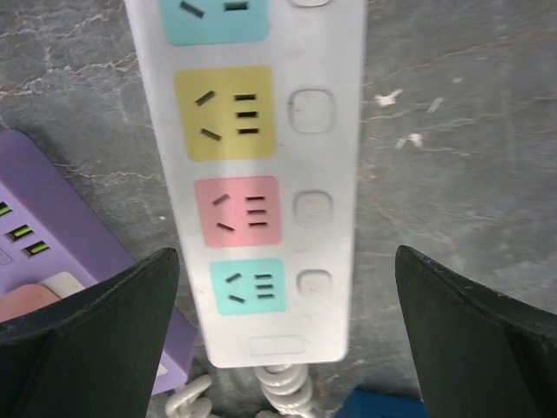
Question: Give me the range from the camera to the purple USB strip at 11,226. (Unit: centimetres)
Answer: 16.2 centimetres

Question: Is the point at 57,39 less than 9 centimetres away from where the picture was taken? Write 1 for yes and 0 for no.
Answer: 0

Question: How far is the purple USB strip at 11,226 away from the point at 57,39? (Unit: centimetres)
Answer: 8.0 centimetres

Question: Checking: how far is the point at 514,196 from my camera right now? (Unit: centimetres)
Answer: 19.1 centimetres

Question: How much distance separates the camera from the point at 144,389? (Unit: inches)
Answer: 4.5 inches

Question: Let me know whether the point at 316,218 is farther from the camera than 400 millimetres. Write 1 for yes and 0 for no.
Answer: 0

